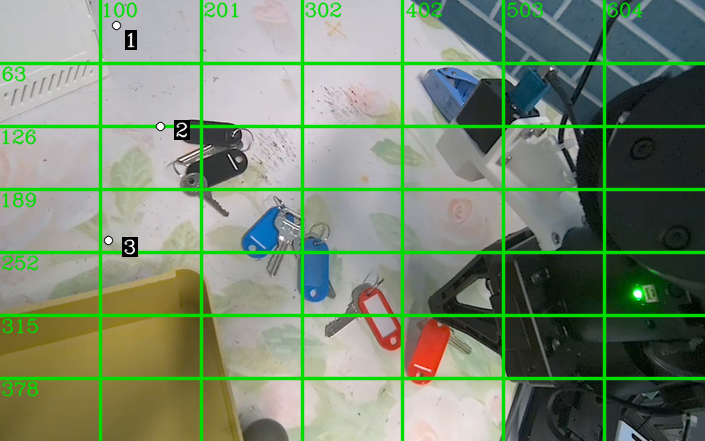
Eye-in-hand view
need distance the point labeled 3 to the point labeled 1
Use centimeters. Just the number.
18.9

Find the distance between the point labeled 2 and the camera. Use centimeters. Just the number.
32.6

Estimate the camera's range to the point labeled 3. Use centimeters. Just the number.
27.7

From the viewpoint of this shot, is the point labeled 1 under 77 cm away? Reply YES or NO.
YES

